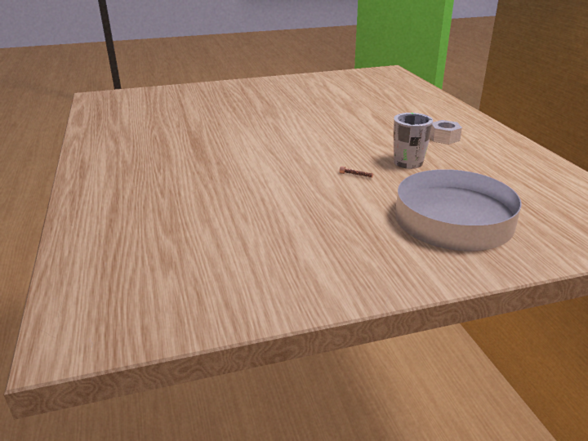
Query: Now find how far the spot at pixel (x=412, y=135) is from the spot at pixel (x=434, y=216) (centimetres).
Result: Around 13.4cm
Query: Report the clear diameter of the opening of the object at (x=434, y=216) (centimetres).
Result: Around 12.3cm
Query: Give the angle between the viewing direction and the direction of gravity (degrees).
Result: Around 59 deg
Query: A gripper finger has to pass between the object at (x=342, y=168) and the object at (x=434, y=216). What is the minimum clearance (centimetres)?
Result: Around 6.0cm
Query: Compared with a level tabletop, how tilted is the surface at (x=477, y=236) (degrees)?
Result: Around 90 deg
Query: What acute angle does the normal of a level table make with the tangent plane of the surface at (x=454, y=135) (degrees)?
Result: Around 1 deg
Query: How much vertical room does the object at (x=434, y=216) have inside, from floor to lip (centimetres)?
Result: Around 2.2cm
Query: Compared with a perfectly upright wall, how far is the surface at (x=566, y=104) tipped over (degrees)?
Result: Around 0 deg
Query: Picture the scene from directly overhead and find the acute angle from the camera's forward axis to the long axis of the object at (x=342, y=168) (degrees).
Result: Around 64 deg
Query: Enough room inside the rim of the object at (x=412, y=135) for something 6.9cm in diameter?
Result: No
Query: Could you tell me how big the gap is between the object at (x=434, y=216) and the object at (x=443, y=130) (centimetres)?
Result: Around 14.8cm
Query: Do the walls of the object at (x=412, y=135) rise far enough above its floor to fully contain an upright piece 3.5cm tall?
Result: Yes
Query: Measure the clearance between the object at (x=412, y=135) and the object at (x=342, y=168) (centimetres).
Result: Around 4.9cm
